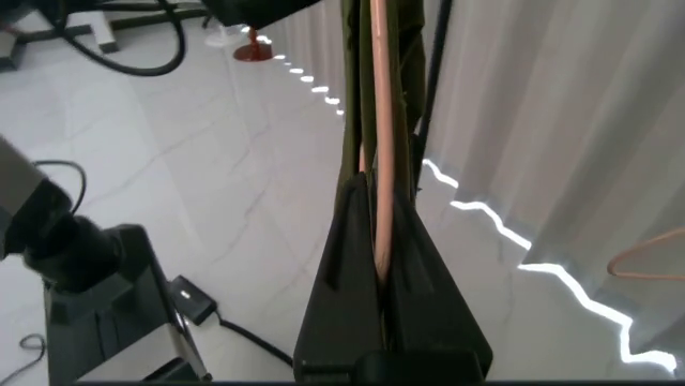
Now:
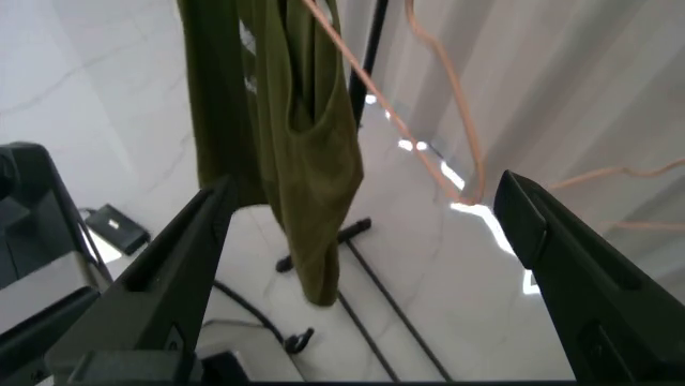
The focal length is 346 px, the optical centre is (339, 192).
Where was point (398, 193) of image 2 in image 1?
[459, 253]
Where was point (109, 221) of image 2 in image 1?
[181, 291]
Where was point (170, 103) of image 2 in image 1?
[235, 179]
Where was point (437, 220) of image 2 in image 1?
[506, 280]
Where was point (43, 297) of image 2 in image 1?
[142, 368]
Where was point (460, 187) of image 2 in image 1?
[526, 246]
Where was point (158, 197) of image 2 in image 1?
[225, 268]
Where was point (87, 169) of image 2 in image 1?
[162, 244]
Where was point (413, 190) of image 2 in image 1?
[475, 249]
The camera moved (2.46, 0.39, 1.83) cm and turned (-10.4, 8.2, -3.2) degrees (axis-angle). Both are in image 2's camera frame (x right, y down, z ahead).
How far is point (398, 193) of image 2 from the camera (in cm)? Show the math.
Match in image 1: (459, 253)
Lens distortion: small
With the camera's turn undone = (459, 253) rotated by (10.4, -8.2, 3.2) degrees = (403, 193)
Shift in x = 403 - 398 = 5 px, too small to triangulate
Estimated depth ≈ 148.4 cm
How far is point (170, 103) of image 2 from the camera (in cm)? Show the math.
Match in image 1: (235, 179)
Lens distortion: small
With the camera's turn undone = (235, 179) rotated by (10.4, -8.2, 3.2) degrees = (177, 104)
Shift in x = 177 - 170 = 7 px, too small to triangulate
Estimated depth ≈ 155.0 cm
